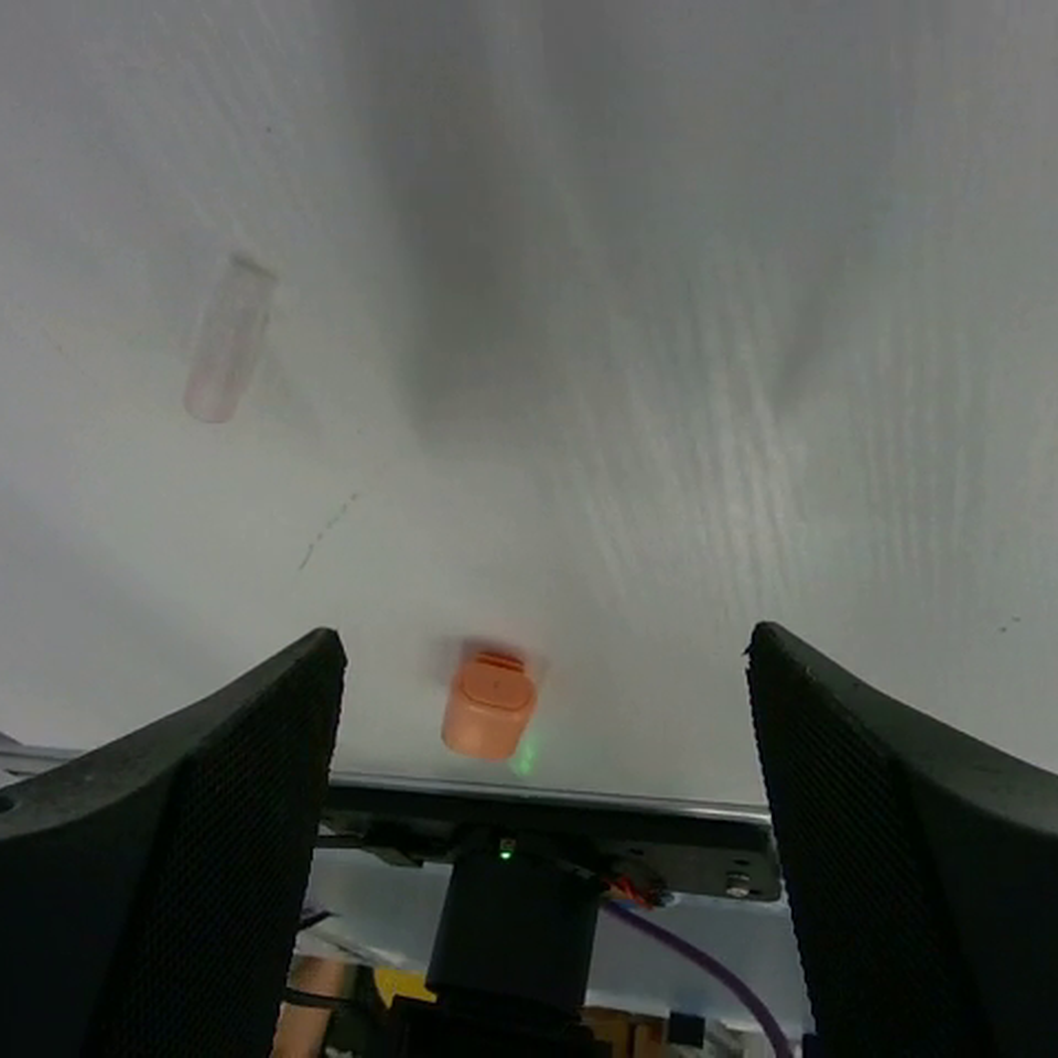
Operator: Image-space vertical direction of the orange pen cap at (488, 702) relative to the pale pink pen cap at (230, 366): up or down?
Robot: down
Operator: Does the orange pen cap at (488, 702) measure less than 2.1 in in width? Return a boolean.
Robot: true
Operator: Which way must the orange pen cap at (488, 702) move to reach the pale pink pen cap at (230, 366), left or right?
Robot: left
